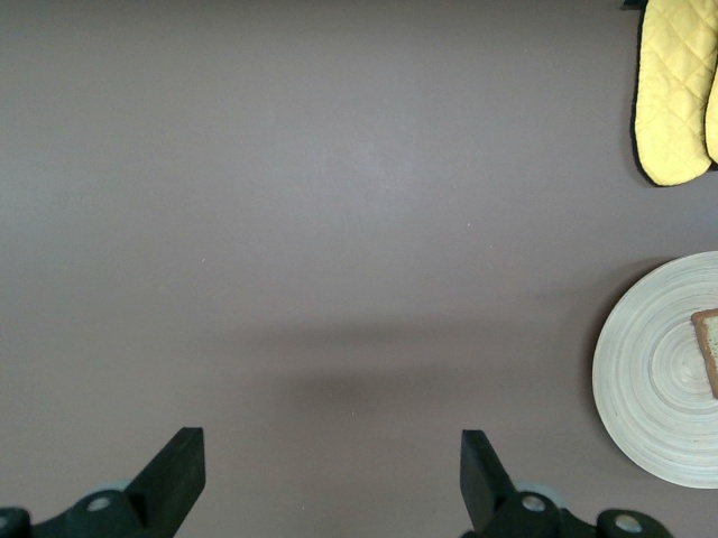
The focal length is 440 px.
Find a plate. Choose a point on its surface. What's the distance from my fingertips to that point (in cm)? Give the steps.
Where the fingertips would meet: at (335, 438), depth ≈ 16.4 cm
Plate: at (656, 404), depth ≈ 54.9 cm
Ahead = object depth − fingertip depth = 54.9 − 16.4 = 38.5 cm
Right of the fingertips ≈ 38.6 cm
Down from the fingertips ≈ 10.4 cm
Total distance = √(ahead² + right² + down²) = √(38.5² + 38.6² + 10.4²) = 55.5 cm
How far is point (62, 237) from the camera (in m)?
0.562
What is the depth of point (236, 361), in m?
0.569
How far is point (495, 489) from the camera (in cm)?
11.4
